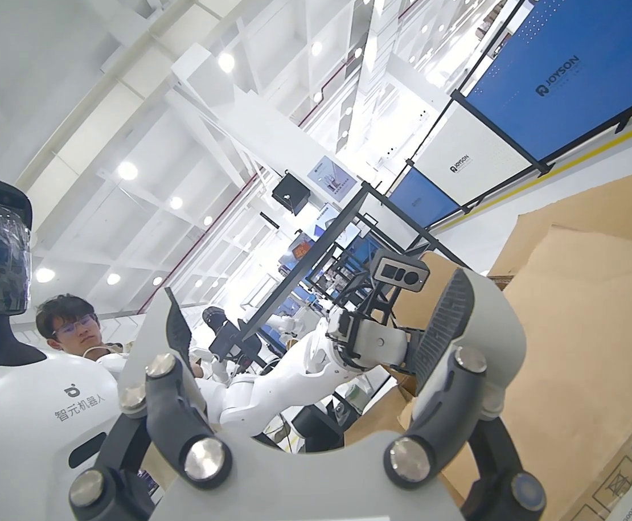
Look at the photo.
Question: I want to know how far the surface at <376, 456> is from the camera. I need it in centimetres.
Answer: That's 6 cm.

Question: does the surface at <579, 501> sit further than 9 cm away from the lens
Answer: yes

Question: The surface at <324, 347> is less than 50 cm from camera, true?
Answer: yes

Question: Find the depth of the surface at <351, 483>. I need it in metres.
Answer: Looks like 0.06 m.

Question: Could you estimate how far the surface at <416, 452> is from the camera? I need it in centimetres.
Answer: Estimated at 6 cm.

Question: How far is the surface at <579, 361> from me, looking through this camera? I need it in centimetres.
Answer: Roughly 21 cm.

